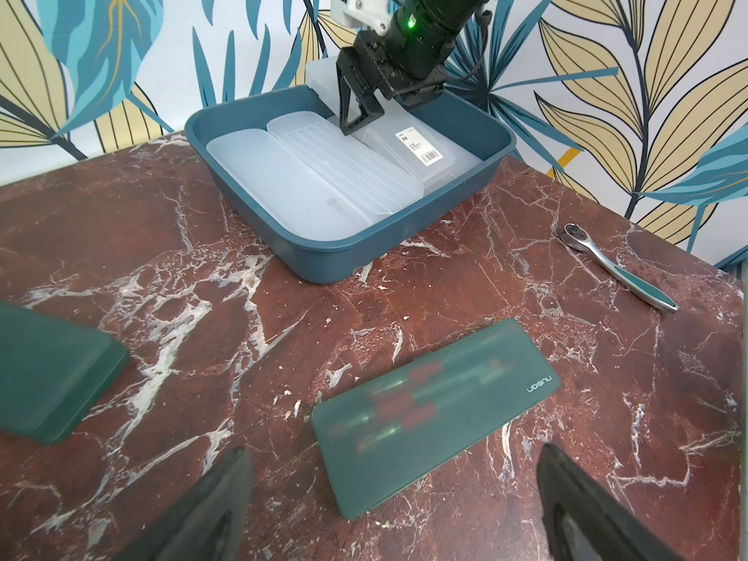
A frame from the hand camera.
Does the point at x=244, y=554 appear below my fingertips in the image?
yes
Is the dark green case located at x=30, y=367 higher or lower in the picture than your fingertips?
higher
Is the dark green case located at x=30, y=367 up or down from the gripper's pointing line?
down
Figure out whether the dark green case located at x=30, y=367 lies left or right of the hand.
left
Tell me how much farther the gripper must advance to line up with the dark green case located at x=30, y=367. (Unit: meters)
0.102m
